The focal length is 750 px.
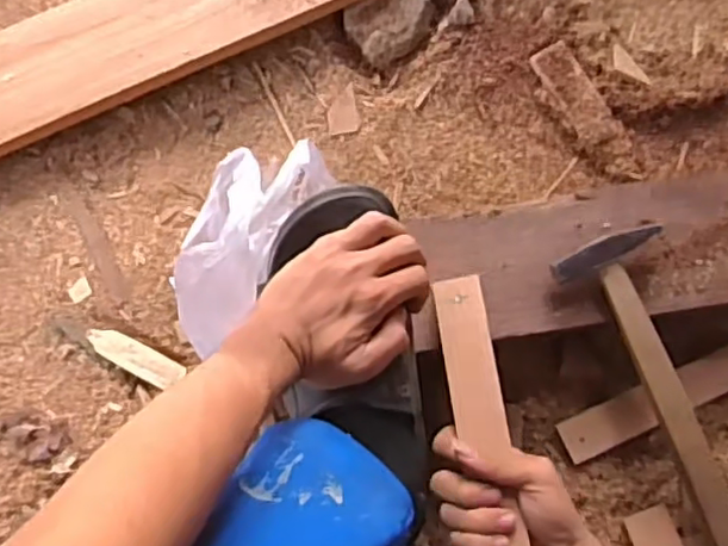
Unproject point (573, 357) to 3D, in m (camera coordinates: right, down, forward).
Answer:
(0.185, 0.074, 0.648)

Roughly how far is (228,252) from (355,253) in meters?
0.095

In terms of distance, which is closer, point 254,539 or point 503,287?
point 254,539

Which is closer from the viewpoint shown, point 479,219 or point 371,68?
point 479,219

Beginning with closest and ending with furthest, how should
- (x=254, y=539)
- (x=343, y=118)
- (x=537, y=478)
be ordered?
(x=254, y=539), (x=537, y=478), (x=343, y=118)

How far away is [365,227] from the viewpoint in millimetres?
531

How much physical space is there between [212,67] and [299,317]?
32.3 centimetres

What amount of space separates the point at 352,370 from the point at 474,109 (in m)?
0.336

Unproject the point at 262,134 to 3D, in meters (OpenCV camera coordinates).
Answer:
(-0.096, -0.134, 0.733)

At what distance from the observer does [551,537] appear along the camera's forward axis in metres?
0.516

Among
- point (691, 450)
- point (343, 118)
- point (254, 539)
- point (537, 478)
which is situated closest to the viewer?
point (254, 539)

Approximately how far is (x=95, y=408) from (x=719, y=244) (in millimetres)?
558

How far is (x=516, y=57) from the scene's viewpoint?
2.418 feet

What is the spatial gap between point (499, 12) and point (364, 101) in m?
0.167

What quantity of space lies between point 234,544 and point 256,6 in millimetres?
502

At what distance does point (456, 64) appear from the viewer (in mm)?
736

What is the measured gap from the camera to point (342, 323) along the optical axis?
0.512 meters

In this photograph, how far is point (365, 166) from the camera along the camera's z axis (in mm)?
713

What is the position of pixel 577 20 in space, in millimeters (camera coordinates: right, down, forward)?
(215, -252, 747)

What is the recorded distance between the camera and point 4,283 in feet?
2.337

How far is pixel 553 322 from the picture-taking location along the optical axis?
0.615m

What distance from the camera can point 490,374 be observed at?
566 millimetres

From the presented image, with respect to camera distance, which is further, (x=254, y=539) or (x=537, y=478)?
(x=537, y=478)
